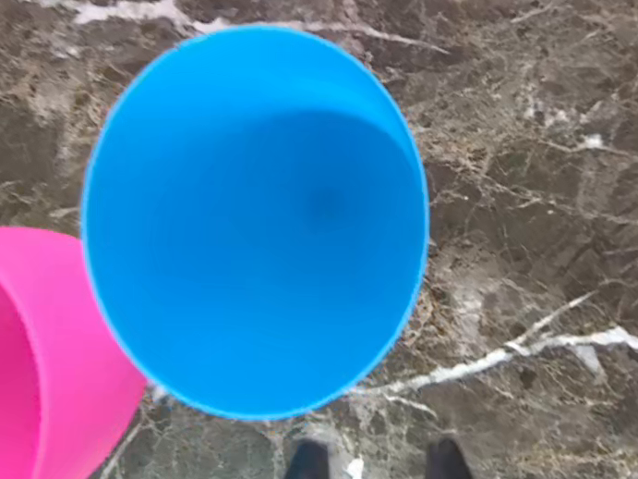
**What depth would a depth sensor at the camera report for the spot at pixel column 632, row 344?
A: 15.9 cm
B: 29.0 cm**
B

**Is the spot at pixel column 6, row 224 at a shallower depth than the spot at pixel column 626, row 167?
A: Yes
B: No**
B

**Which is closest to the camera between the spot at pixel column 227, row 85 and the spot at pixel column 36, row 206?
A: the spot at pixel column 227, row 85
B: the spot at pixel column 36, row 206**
A

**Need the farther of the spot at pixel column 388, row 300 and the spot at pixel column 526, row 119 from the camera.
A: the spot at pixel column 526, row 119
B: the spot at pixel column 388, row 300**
A

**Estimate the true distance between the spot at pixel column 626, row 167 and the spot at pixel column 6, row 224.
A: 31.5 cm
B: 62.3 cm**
A

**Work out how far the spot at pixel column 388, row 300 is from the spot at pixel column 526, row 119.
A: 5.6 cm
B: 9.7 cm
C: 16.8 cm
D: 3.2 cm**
C

